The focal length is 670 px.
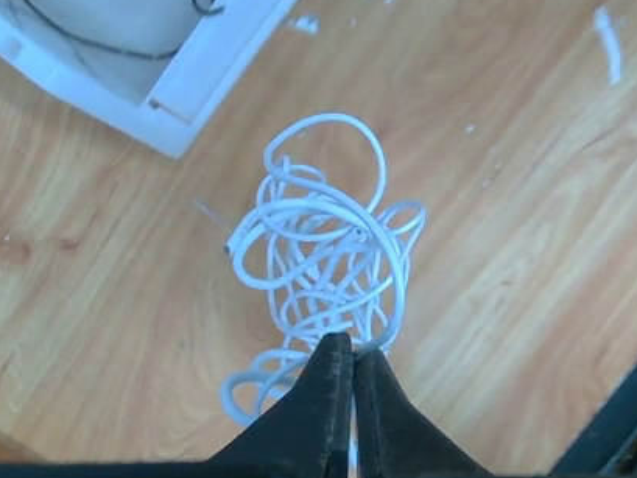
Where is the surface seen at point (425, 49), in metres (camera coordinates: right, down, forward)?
(0.048, -0.084, 0.300)

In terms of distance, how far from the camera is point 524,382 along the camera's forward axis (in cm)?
32.6

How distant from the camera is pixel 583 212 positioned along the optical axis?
0.31 meters

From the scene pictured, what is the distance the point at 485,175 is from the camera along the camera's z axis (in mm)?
309

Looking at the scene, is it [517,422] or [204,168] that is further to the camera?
[517,422]

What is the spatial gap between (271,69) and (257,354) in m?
0.13

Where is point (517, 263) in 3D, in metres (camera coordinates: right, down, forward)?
(0.095, 0.012, 0.316)

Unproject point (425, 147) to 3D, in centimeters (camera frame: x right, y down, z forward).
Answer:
(4.9, -4.2, 30.7)

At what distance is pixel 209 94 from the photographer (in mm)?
266

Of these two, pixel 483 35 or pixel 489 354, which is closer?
pixel 483 35

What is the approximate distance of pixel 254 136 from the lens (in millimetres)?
305

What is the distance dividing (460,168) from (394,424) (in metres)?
0.23

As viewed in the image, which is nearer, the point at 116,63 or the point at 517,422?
the point at 116,63

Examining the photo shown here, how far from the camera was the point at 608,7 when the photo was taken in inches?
11.76

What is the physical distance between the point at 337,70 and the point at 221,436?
0.594 feet

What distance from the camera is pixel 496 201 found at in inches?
12.26

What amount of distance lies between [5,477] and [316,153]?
10.89 inches

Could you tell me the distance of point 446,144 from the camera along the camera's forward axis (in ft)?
1.01

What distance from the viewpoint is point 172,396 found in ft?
1.06

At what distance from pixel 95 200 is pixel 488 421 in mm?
215

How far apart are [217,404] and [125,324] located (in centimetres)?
5.7
